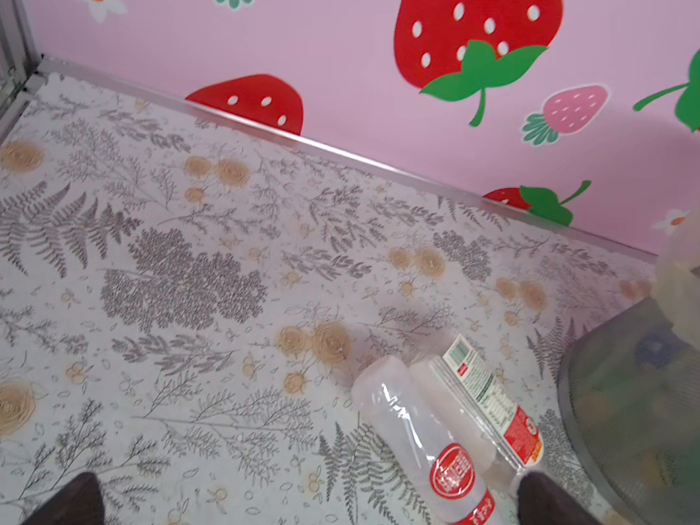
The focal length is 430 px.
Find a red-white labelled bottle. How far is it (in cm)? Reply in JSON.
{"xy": [435, 461], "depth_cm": 35.3}
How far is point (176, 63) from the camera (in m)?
0.52
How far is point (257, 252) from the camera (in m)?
0.46
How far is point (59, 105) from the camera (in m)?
0.48
